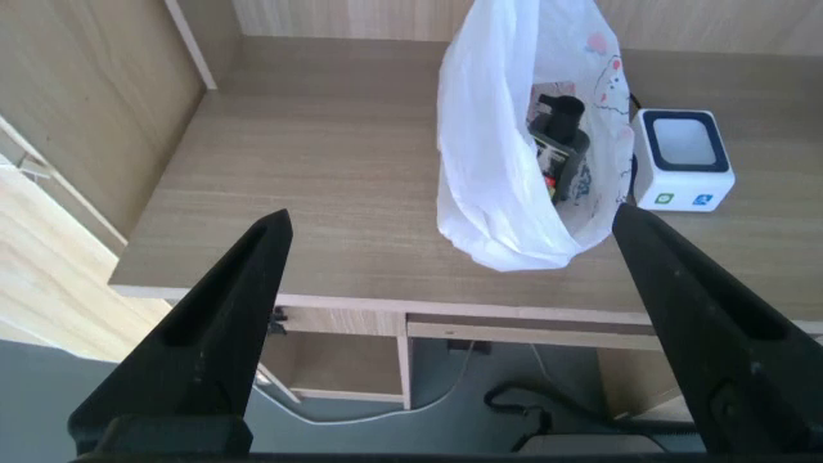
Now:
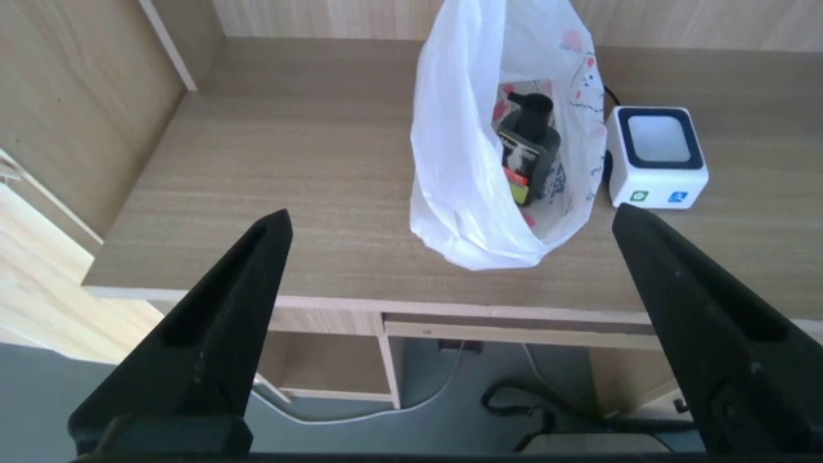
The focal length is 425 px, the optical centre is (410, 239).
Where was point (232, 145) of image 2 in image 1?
[254, 145]
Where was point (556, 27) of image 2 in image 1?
[581, 29]
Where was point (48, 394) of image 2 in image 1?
[55, 393]
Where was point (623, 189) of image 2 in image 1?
[648, 192]
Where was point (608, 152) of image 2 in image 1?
[634, 154]
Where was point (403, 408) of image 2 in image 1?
[412, 408]
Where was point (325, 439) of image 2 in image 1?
[335, 439]
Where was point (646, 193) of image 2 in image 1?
[671, 196]
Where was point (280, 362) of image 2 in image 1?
[291, 362]
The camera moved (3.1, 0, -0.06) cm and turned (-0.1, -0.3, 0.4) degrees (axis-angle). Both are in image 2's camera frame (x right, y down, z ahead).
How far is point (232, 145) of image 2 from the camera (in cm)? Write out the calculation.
Same point in image 1: (254, 145)
Lens distortion: small
Corrected for the turn = (254, 145) rotated by (0.1, 0.3, -0.4) degrees = (256, 145)
Disparity in x = 256 - 232 = 24 px
Pixels from centre = 256 - 410 = -154 px
Depth = (focal length * move right - pixels from centre * move ahead) / disparity = (425 * 3.1 - (-154) * (-0.06)) / 24 = (1317.5 - 9.24) / 24 = 1308.26 / 24 = 54.5 cm
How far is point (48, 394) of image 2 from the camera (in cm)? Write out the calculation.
Same point in image 1: (55, 393)
Lens distortion: small
Corrected for the turn = (55, 393) rotated by (0.1, 0.3, -0.4) degrees = (60, 394)
Disparity in x = 60 - 48 = 12 px
Pixels from centre = 60 - 410 = -350 px
Depth = (focal length * move right - pixels from centre * move ahead) / disparity = (425 * 3.1 - (-350) * (-0.06)) / 12 = (1317.5 - 21) / 12 = 1296.5 / 12 = 108.0 cm
